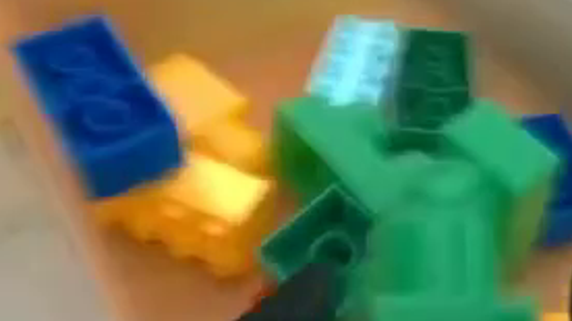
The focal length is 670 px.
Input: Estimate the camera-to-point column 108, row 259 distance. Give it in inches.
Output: 9.5 in.
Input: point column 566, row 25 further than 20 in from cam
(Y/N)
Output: N.
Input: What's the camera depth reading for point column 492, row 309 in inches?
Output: 5.5 in.
